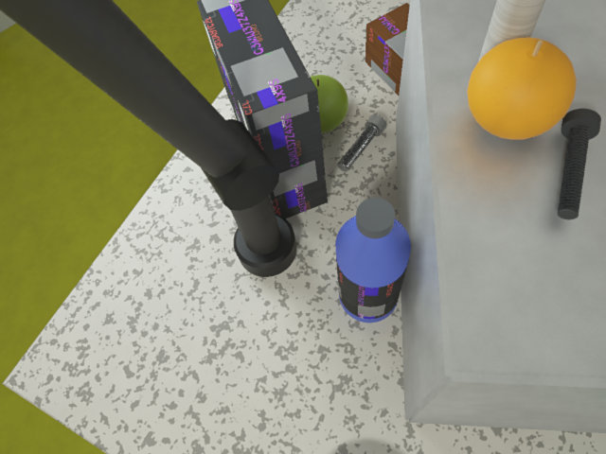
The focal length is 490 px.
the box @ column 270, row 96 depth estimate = 16.9 inches.
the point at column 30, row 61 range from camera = 83.2 inches.
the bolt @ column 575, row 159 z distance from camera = 12.2 inches.
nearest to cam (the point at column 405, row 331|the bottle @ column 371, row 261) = The bottle @ column 371, row 261.
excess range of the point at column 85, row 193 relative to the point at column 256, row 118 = 53.0 inches.
